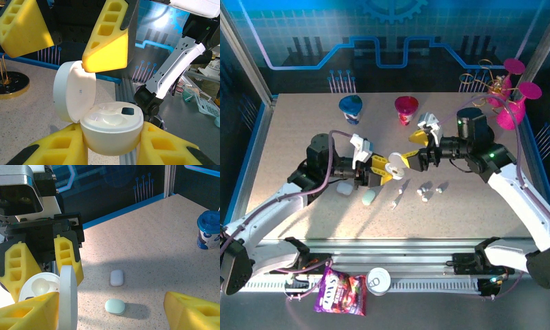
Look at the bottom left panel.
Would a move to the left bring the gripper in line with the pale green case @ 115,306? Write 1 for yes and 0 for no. 0
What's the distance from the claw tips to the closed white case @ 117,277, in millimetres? About 366 mm.
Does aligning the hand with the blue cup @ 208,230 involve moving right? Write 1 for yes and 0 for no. 1
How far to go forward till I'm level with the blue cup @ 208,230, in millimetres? About 322 mm.
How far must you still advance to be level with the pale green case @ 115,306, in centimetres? 20.1 cm or so.
